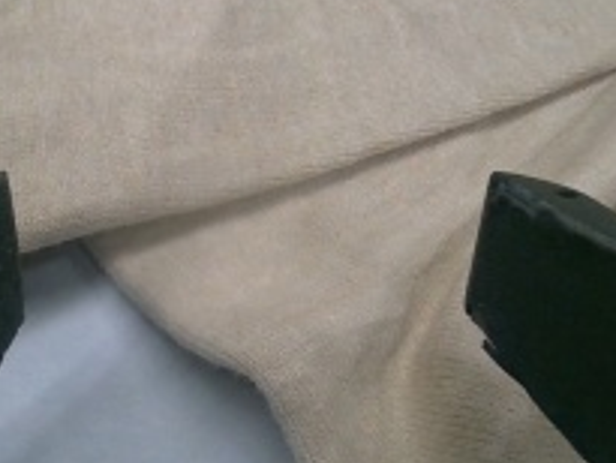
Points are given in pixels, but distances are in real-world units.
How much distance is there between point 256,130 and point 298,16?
3.7 cm

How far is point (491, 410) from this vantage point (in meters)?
0.116

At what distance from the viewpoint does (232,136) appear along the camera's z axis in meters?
0.145

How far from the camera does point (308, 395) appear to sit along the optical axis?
0.123 m

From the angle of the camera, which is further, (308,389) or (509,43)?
(509,43)

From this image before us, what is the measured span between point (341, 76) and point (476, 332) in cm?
6.8

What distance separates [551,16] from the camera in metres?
0.197

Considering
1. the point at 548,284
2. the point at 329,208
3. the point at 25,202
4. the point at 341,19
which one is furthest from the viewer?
the point at 341,19

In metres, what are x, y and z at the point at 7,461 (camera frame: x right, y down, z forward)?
(-0.055, 0.043, 0.111)

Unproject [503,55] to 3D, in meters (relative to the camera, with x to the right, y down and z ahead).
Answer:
(0.050, -0.046, 0.184)

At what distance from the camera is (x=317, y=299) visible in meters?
0.135

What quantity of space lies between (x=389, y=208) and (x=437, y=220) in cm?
1.1

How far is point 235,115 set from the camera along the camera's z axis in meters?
0.147

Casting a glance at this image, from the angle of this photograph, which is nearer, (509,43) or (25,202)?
(25,202)

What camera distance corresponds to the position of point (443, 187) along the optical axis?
16.0 cm

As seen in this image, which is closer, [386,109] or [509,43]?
[386,109]

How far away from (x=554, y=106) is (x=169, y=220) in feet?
0.349

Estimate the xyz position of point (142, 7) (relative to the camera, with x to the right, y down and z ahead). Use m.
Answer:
(-0.040, -0.054, 0.157)

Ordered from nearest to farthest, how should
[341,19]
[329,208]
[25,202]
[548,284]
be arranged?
[548,284] → [25,202] → [329,208] → [341,19]

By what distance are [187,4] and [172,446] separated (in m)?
0.105

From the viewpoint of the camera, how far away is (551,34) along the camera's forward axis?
19.4cm

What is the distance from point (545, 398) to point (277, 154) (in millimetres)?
77

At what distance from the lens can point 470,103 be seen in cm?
17.3
